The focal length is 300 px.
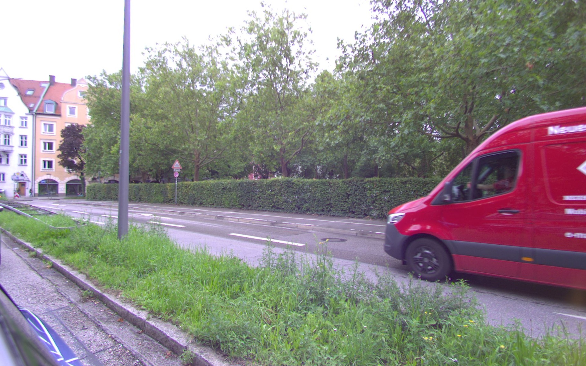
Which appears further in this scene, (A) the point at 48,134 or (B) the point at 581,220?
(A) the point at 48,134

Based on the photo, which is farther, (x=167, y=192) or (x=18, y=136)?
(x=18, y=136)

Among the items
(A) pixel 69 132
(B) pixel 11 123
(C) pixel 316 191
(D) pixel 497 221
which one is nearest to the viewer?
(D) pixel 497 221

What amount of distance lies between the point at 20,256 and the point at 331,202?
1174 cm

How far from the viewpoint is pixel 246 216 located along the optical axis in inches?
627

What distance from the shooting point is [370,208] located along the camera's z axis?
1385 centimetres

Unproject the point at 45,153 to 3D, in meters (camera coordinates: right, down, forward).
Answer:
(-47.32, -5.32, 59.44)

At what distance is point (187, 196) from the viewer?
79.0 ft

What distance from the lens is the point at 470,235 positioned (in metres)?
4.45

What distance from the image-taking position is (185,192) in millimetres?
24214

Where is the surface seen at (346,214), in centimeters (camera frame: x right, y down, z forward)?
(277, 154, 1464)

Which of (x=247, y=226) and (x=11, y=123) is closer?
(x=247, y=226)

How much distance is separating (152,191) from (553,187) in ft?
93.7

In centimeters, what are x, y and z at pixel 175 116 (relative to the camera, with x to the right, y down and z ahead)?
(-981, -549, 2638)

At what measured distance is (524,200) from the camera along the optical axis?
13.5 feet

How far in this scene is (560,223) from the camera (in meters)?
3.84

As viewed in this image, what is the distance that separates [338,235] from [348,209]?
424cm

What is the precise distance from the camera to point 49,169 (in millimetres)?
63176

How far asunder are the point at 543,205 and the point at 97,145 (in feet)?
138

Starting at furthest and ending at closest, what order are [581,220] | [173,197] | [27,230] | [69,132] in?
[69,132], [173,197], [27,230], [581,220]

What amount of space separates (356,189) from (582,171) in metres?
10.4

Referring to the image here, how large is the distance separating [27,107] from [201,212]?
208ft

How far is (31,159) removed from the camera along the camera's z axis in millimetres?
58626
